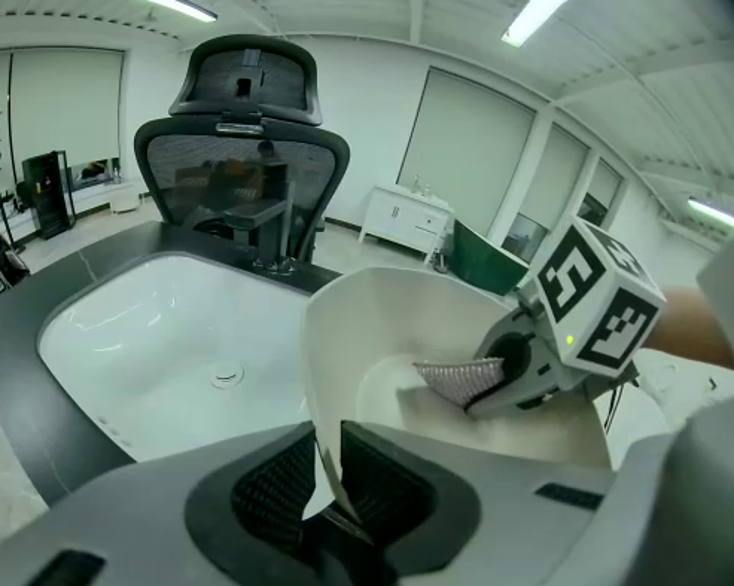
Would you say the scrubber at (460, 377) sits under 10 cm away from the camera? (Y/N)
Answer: N
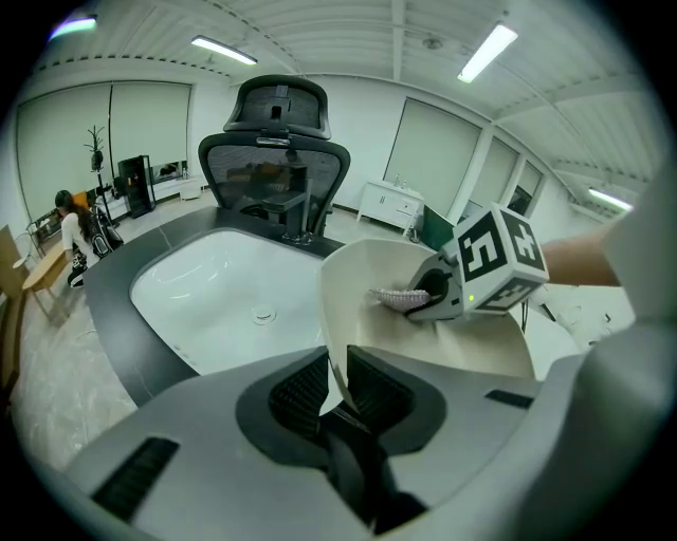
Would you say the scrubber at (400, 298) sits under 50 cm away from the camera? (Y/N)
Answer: Y
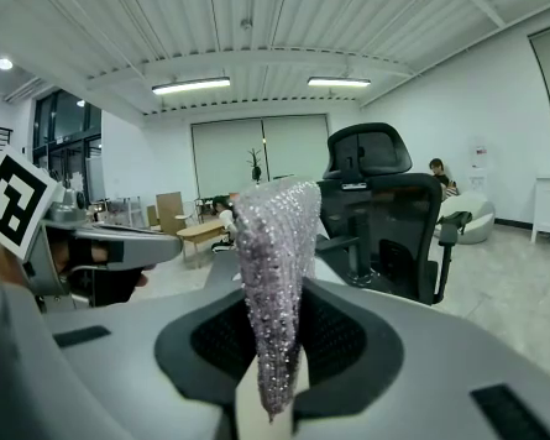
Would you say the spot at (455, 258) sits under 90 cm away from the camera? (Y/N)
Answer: N
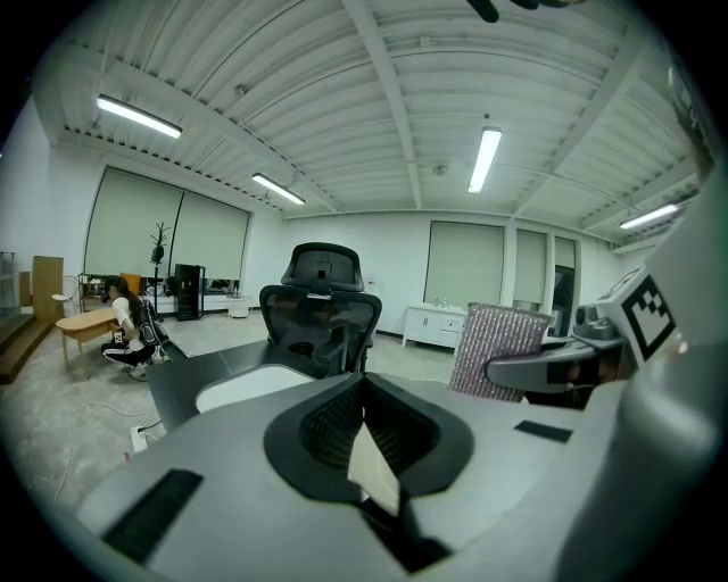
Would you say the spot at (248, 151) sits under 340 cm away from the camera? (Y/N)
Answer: Y
